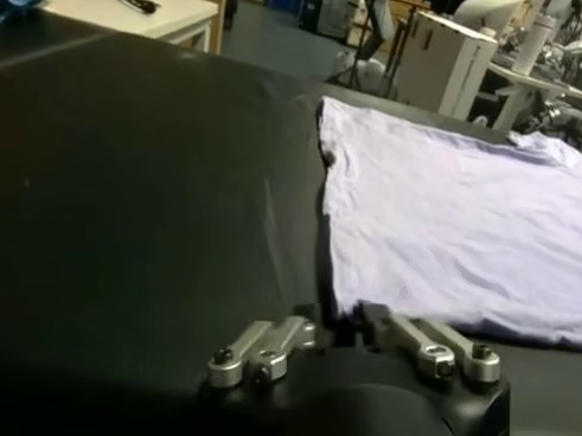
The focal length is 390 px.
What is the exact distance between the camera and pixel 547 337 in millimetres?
251

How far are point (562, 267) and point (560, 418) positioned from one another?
6.18 inches

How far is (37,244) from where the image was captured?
23.7cm

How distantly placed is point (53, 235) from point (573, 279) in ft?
1.268

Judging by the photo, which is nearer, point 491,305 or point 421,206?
point 491,305

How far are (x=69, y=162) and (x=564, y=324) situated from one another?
1.281 ft

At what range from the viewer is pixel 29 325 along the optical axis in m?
0.194

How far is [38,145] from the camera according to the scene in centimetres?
32.5

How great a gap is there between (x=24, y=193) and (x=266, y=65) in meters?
3.805

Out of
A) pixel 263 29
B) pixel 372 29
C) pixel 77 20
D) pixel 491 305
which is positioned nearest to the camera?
pixel 491 305

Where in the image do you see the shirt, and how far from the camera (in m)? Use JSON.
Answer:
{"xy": [503, 226], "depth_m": 0.356}

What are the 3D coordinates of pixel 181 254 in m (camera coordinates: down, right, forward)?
(0.023, -0.068, 0.253)

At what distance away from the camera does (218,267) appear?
0.251 meters

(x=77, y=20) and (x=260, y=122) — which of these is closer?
(x=260, y=122)

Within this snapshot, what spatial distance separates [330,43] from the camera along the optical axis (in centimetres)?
545.2

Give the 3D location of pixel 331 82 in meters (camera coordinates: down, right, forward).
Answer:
(-1.286, 0.389, 3.673)

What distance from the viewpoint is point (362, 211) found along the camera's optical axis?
1.081 feet

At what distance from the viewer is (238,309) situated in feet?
0.740
